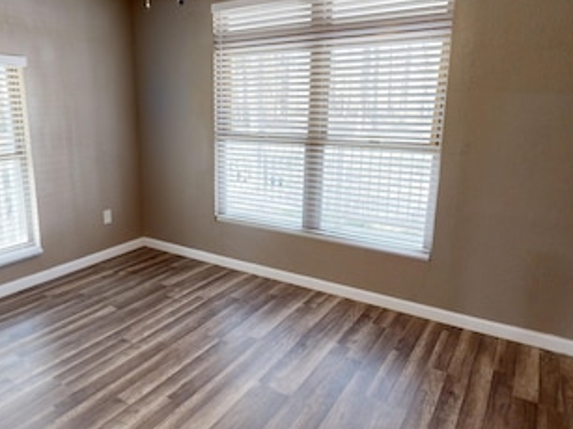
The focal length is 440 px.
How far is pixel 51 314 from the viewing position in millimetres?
2891

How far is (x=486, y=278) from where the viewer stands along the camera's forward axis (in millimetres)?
2885

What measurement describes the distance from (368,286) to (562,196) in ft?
4.32

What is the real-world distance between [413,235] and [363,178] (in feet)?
1.68

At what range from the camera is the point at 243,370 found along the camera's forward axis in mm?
2438

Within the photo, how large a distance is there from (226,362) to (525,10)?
100.0 inches

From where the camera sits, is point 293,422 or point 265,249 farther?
point 265,249

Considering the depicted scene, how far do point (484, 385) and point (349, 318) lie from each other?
0.89 metres

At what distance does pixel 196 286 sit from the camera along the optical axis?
11.3 feet

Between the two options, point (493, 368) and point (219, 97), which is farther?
point (219, 97)

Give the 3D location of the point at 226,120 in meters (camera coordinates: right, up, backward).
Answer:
(-0.52, 0.80, -3.60)

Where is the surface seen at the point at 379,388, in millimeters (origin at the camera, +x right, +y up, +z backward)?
(452, -879, -2356)

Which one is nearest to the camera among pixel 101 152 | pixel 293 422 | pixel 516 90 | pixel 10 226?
pixel 293 422

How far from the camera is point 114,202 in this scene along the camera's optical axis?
3.94 metres

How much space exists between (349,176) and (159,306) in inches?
64.9

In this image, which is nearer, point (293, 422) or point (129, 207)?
point (293, 422)

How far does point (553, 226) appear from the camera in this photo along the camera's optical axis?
2.64 meters

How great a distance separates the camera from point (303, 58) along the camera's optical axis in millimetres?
3148

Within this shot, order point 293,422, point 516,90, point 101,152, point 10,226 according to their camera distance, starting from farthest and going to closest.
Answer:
point 101,152
point 10,226
point 516,90
point 293,422

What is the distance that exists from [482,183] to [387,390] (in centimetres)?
134

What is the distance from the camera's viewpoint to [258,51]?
3296mm

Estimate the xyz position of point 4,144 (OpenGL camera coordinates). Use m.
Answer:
(-2.08, 0.52, -2.99)

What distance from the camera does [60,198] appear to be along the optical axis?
344 centimetres
